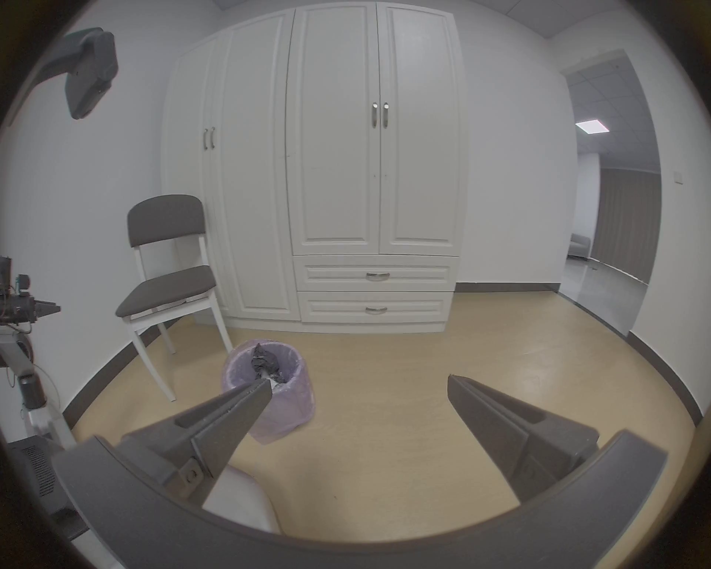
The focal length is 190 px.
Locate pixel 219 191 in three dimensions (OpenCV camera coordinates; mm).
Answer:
(-646, -450, 743)

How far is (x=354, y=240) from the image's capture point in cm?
83.8

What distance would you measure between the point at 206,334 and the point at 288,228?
84.3cm

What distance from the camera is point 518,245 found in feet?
4.354

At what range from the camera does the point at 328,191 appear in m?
0.757

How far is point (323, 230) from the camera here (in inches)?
32.41

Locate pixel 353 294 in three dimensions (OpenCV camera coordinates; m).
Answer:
(-0.005, 0.044, 0.940)

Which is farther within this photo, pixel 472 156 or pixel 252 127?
pixel 472 156

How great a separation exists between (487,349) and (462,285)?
74.1 cm

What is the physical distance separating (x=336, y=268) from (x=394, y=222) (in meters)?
0.336

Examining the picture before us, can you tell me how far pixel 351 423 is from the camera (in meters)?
0.565

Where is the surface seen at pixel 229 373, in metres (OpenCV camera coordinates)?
(-0.362, 0.252, 0.464)

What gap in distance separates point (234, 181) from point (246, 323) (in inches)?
30.41

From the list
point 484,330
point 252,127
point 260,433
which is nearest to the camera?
point 260,433

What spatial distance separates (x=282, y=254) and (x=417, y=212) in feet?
2.108

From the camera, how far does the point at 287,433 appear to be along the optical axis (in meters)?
0.502

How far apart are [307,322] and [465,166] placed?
108.1cm

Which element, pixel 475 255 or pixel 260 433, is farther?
pixel 475 255

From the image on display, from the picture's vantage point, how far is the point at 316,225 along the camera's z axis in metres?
0.813

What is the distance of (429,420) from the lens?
56.1 cm

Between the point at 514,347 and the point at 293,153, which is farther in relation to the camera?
the point at 514,347

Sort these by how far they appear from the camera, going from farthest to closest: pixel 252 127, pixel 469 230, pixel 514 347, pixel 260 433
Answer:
pixel 469 230
pixel 514 347
pixel 252 127
pixel 260 433

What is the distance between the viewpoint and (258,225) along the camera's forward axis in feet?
2.668
